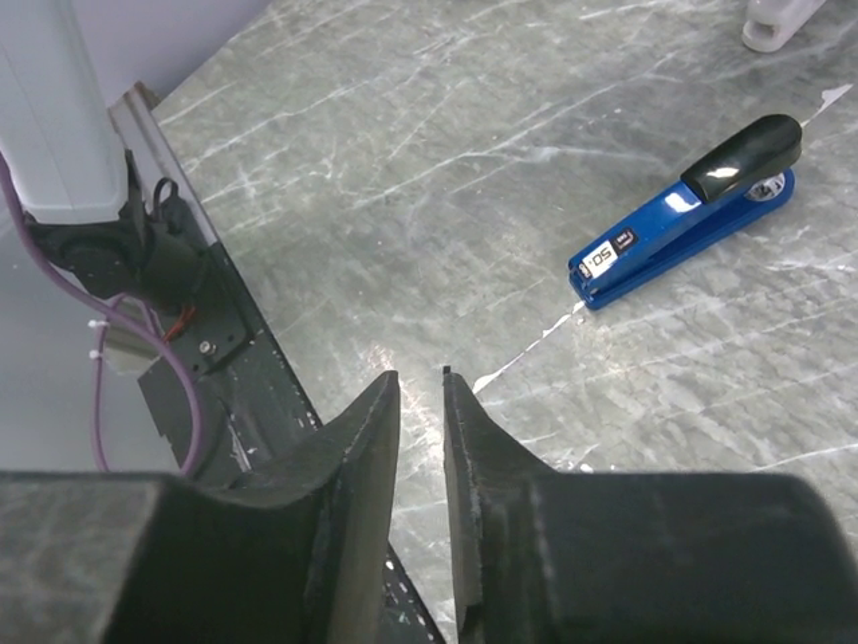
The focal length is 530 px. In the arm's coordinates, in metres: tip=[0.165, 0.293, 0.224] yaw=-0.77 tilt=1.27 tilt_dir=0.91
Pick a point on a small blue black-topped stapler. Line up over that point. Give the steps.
Small blue black-topped stapler: at (743, 180)
Where the gripper would land: (551, 463)
Gap right in the picture ≈ 0.128 m
Gap up in the picture ≈ 0.142 m
Picture right, in the arm's axes = (cos(yaw), sin(yaw)) = (cos(-0.77), sin(-0.77)) = (0.718, -0.696)
Picture up, in the arm's axes = (-sin(yaw), cos(yaw)) = (0.696, 0.718)
Move = gap right × picture right + gap up × picture up = 0.128 × (0.718, -0.696) + 0.142 × (0.696, 0.718) = (0.191, 0.013) m
Goal = tip + move = (0.165, 0.293) + (0.191, 0.013) = (0.356, 0.306) m
Distance to move = √(0.191² + 0.013²) = 0.191 m
Lined up to begin with (within 0.02 m)? 0.191 ≥ 0.02, so no
